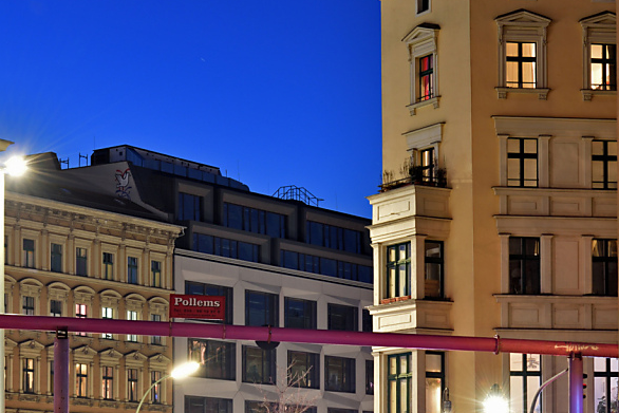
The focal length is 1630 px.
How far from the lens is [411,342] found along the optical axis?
154 ft

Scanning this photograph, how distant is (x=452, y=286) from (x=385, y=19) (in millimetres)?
11201

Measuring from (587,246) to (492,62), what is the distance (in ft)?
25.2

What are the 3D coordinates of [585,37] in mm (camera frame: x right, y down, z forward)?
(10352, -6333, 61114)

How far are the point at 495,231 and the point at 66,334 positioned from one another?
20476mm

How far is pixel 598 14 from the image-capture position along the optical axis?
200 ft

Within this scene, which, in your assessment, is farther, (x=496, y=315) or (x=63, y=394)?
(x=496, y=315)

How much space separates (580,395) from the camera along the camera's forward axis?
45.8m

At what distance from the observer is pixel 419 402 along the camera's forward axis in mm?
58487

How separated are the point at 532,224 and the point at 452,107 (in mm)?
5301

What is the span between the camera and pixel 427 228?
5972 centimetres

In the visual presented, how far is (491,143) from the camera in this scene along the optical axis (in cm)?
6046

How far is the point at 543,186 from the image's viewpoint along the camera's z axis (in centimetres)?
6040

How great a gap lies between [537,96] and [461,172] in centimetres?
418

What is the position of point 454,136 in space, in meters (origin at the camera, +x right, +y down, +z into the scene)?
(5.41, -2.60, 60.70)

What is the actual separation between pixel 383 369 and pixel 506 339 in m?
14.2

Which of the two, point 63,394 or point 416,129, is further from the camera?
point 416,129

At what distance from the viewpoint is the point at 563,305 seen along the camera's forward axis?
59.4 meters

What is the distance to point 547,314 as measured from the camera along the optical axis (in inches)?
2345

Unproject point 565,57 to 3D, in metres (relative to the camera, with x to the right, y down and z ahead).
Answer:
(9.60, -5.58, 61.10)

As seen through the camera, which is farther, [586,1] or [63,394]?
[586,1]
